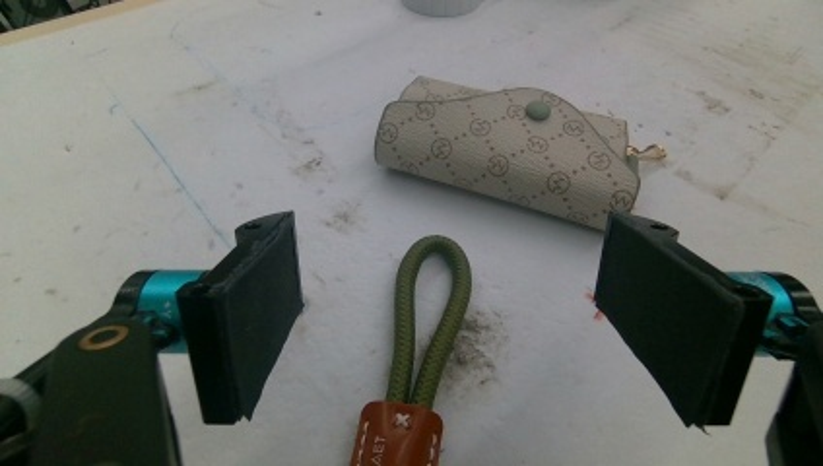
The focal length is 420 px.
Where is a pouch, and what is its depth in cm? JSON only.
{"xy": [505, 148], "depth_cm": 17.2}
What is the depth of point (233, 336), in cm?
7.1
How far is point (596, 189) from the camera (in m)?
0.162
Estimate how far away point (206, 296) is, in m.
0.067
